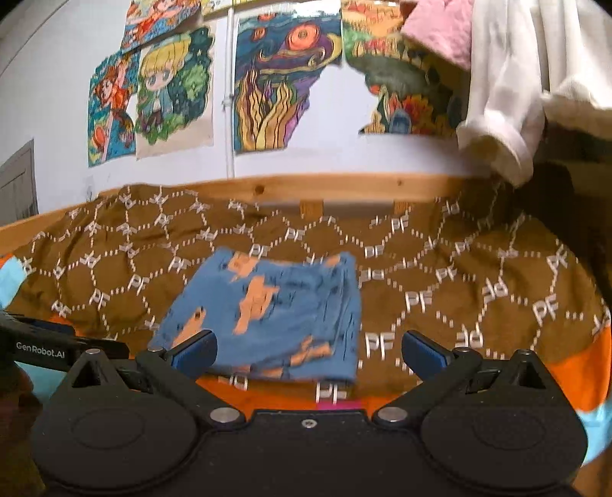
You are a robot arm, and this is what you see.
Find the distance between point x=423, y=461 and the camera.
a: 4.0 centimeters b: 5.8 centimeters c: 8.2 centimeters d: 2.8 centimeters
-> a
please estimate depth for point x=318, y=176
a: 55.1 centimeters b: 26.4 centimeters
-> a
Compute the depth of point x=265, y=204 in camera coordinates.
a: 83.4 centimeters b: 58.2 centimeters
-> b
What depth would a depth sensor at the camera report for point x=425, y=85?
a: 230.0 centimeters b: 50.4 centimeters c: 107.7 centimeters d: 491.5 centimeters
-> b
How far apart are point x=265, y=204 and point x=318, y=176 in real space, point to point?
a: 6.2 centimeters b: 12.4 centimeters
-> b
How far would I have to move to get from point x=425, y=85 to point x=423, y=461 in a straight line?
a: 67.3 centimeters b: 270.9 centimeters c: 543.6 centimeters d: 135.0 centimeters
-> a
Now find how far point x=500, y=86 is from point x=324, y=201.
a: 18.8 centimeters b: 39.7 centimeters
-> b
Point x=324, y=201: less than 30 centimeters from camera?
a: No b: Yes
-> a
